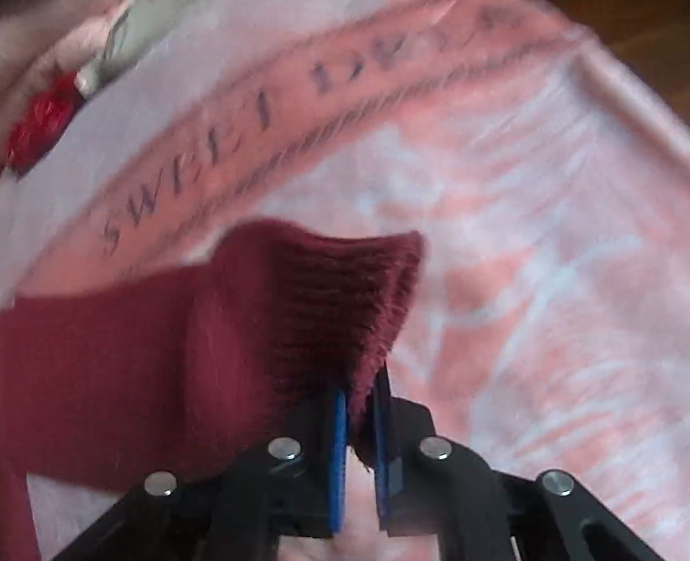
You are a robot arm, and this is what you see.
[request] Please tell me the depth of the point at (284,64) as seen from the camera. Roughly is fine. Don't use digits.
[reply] twenty-four centimetres
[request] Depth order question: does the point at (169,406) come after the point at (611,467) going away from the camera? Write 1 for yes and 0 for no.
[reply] 1
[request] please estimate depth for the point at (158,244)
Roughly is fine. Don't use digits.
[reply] twenty-two centimetres
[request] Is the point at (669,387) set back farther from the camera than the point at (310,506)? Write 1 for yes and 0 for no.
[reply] 1
